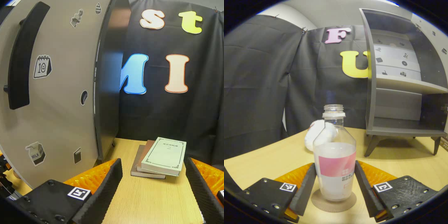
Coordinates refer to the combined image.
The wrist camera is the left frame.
distance the table @ 150,204 and the point at 194,72
[cm] A rough figure will do. Just the number.
=> 83
how far is the point at 223,19 from the point at 196,129 in real life
[cm] A rough figure will do. Just the number.
=> 98
What distance separates the table @ 150,204 from the camera? [cm] A rough figure will do. Just the number.
=> 32
Distance of the point at 179,14 from the lens? [cm] A rough figure will do. Just the number.
=> 60
Estimate the real-world distance between the point at 162,118 and the point at 179,14. [cm] A rough figure will do. Just the number.
=> 89
distance the point at 162,126 and the point at 173,24
[cm] A rough figure will do. Just the number.
=> 82
camera to the point at 162,126 distance pls
[cm] A rough figure will do. Just the number.
=> 79
Give me the depth of the point at 173,24. [cm] A rough figure will do. Just the number.
=> 63
